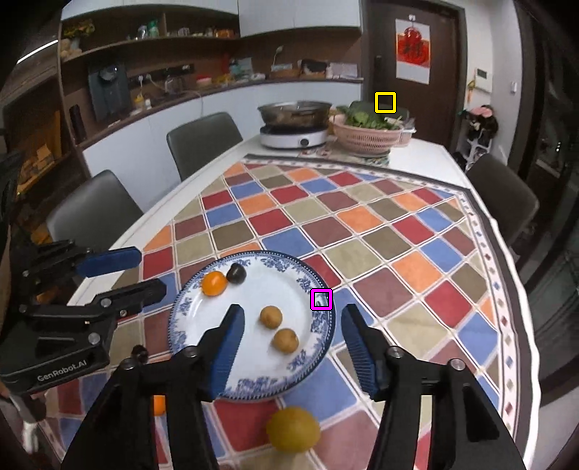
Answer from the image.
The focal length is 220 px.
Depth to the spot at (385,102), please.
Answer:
168.0 cm
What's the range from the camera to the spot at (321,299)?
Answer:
27.5 cm
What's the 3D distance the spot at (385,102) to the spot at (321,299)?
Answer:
222.0 cm
